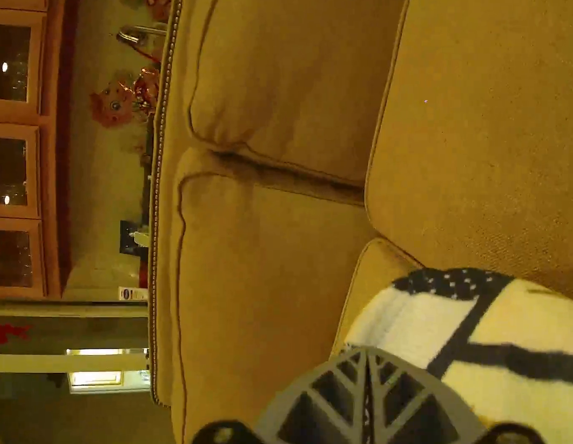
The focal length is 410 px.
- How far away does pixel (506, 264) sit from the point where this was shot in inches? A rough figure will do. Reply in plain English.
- 11 inches, roughly.
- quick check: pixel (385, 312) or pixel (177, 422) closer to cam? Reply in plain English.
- Should be pixel (385, 312).
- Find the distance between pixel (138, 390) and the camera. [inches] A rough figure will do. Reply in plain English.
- Around 143 inches.
